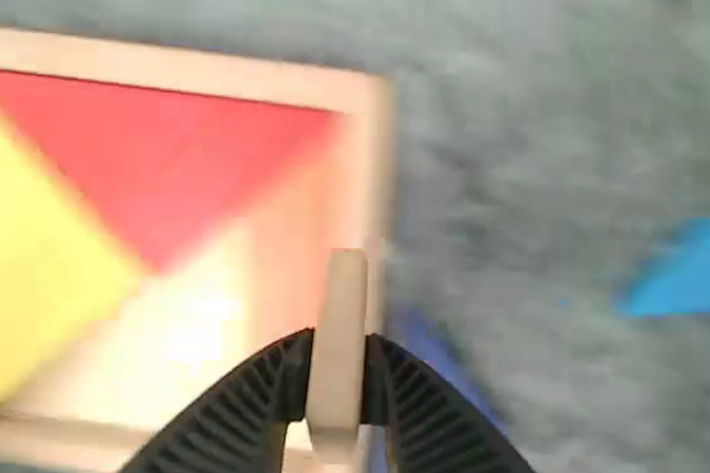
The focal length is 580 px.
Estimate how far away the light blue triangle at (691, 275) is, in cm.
15.8
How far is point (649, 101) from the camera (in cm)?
14.9
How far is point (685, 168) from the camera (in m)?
0.15
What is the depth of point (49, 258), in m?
0.16
